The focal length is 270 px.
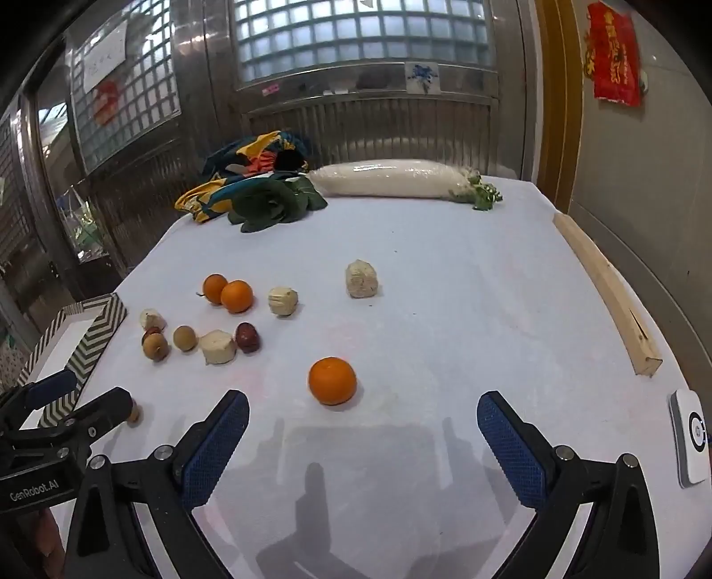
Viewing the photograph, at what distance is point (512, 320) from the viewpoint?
0.221 metres

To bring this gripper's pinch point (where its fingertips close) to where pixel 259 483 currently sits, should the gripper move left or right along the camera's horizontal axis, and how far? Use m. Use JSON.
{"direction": "left", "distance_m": 0.064}

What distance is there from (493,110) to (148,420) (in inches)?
32.04

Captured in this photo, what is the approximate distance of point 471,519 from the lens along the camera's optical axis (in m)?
0.115

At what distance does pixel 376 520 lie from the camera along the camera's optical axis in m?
0.123

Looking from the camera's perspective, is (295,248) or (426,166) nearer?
(295,248)

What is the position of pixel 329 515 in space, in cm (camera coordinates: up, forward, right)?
(-11.4, 12.7, -1.6)

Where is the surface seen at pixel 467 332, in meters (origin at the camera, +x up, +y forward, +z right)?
(-0.013, 0.218, 0.092)

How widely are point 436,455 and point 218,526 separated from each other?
147 millimetres

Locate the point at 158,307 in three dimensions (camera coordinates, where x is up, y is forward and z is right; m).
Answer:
(0.011, 0.292, -0.263)

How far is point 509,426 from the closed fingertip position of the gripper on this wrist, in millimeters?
72

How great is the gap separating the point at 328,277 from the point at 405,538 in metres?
0.251

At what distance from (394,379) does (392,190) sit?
36.4 centimetres

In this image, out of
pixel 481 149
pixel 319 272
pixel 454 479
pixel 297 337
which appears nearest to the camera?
pixel 454 479

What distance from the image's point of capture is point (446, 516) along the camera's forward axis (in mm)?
119

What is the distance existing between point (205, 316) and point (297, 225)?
0.209 meters

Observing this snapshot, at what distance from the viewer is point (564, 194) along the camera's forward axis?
50.3 centimetres

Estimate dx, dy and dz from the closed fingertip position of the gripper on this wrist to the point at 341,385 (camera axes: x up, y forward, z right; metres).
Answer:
(-0.008, 0.043, -0.012)

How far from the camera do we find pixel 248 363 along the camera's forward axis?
0.215 metres

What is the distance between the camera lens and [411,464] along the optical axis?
14.6 cm

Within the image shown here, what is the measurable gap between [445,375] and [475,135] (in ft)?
2.043

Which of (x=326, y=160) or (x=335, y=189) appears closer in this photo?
(x=335, y=189)

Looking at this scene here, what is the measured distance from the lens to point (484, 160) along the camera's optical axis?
55.8 centimetres

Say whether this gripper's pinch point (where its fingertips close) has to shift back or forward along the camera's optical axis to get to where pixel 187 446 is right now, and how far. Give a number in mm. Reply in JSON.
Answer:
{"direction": "back", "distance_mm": 64}

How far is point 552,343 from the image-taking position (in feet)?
0.647

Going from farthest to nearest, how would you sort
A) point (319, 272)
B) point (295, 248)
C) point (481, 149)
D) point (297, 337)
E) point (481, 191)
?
point (481, 149) > point (481, 191) > point (295, 248) > point (319, 272) > point (297, 337)
